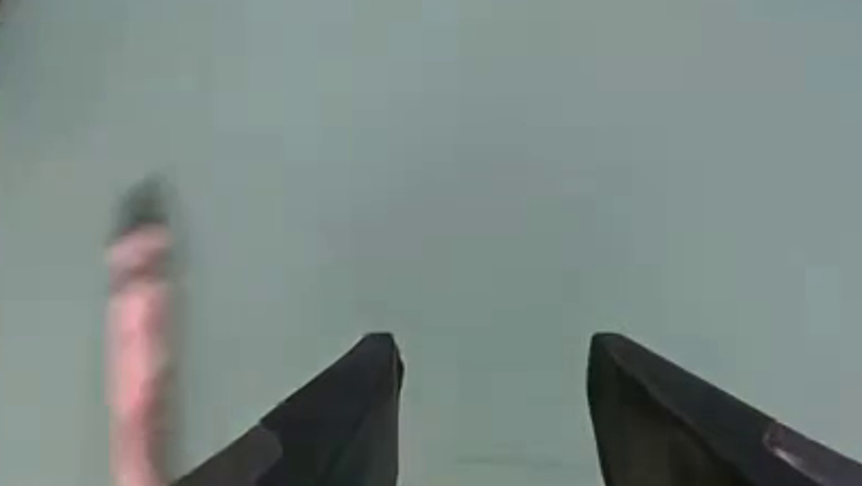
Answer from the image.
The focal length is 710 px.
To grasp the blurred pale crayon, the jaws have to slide left.
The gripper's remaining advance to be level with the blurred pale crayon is 0.055 m.
